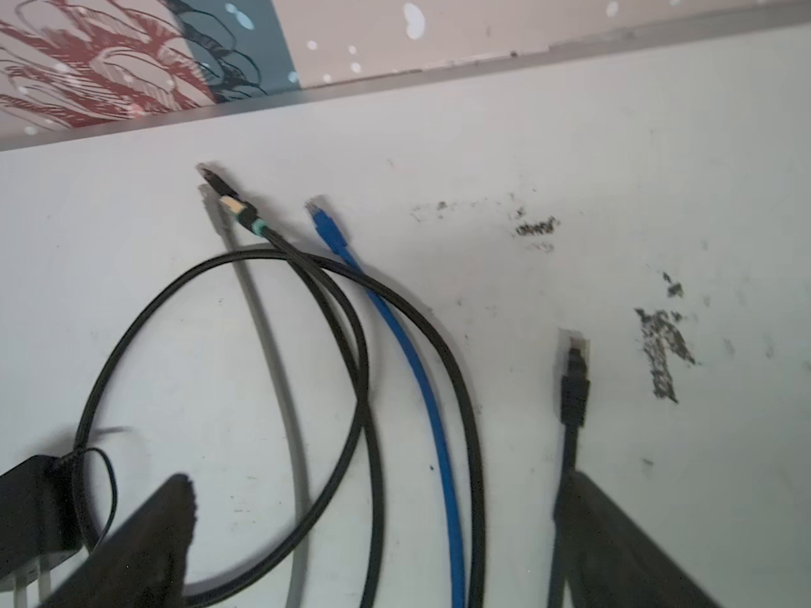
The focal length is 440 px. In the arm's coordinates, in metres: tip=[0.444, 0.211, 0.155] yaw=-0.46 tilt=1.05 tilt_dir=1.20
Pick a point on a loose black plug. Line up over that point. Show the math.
Loose black plug: pixel (575, 374)
Going straight down, the gripper lands at: (421, 522)
Error right in the picture: about 0.084 m
Error up in the picture: about 0.060 m
Picture right, in the arm's axes = (cos(yaw), sin(yaw)) = (cos(-0.46), sin(-0.46)) = (0.896, -0.444)
Picture up, in the arm's axes = (-sin(yaw), cos(yaw)) = (0.444, 0.896)
Move = error right * picture right + error up * picture up = 0.084 * (0.896, -0.444) + 0.060 * (0.444, 0.896) = (0.102, 0.016) m
Target = tip + move = (0.444, 0.211) + (0.102, 0.016) = (0.546, 0.227) m
Distance to move = sqrt(0.102^2 + 0.016^2) = 0.103 m
Lined up to begin with (within 0.02 m)? 0.103 >= 0.02, so no
